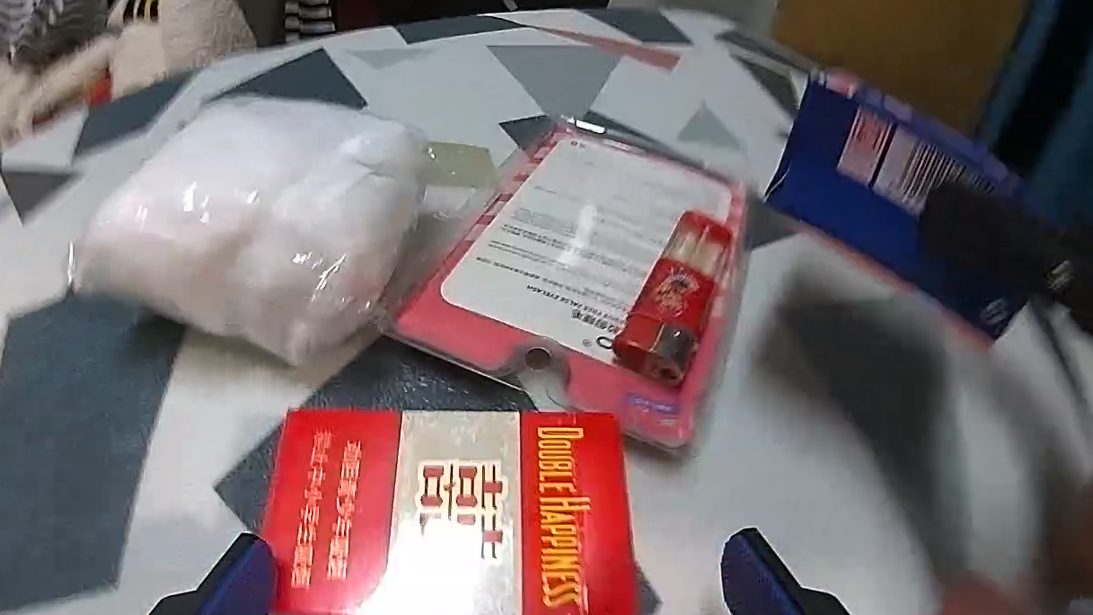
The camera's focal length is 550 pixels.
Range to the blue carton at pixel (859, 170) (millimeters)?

Around 106 mm.

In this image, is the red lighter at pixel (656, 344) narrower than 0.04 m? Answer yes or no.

yes

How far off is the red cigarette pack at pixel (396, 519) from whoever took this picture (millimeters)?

I'd estimate 123 mm.

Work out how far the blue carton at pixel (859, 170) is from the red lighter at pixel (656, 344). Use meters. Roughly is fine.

roughly 0.08 m

